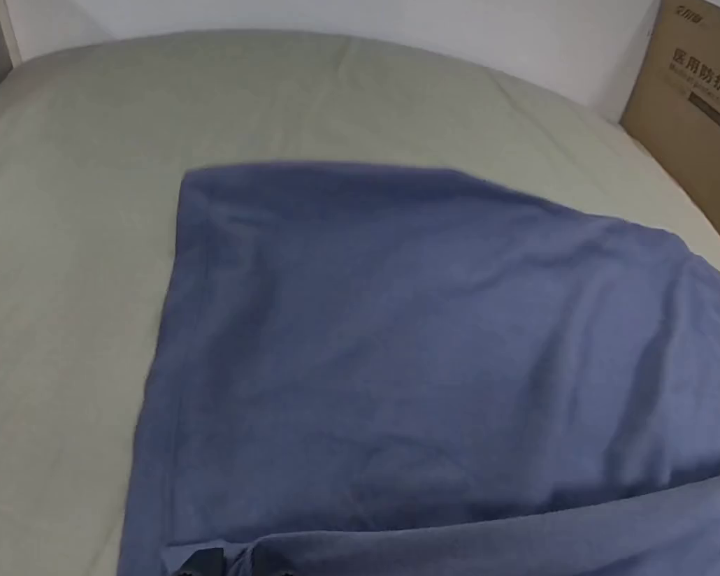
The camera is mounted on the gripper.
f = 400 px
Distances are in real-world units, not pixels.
| point (456, 221) / point (9, 416) distance | 28 cm |
| point (158, 216) → point (535, 467) length | 25 cm |
| camera range to point (456, 221) | 27 cm |
| distance from camera to point (9, 416) | 12 cm |
| nearer of point (510, 189) and point (239, 390) | point (239, 390) |
| point (535, 467) depth (from camera) | 16 cm |
| depth gap point (158, 216) vs point (152, 265) | 3 cm |
| true distance point (152, 265) to point (239, 390) | 10 cm |
